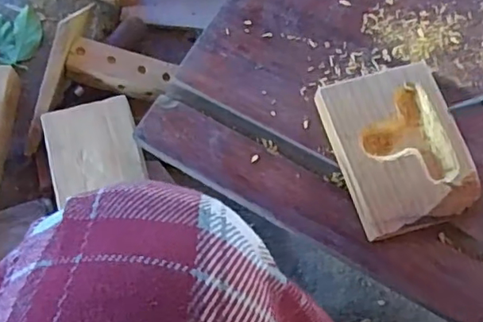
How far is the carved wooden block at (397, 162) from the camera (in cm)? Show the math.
Edges: (367, 74), (427, 227)
Actual size ≈ 14.5 cm
Size in the image = √((427 − 367)² + (227 − 74)²) = 164 px
Focal length ≈ 570 px
Depth = focal length × actual size / size in the image = 570 × 14.5 / 164 = 50.4 cm
